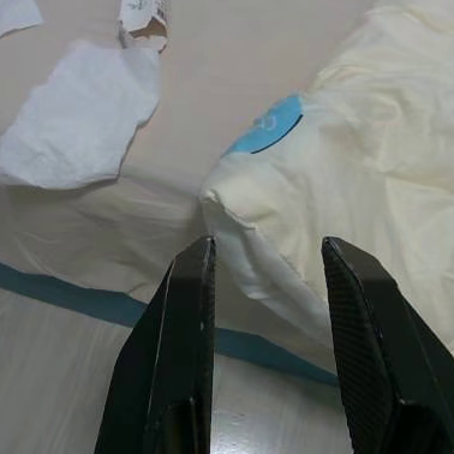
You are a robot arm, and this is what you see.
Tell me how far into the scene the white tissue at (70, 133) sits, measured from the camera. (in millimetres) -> 406 millimetres
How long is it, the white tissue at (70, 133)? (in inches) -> 6.4 inches
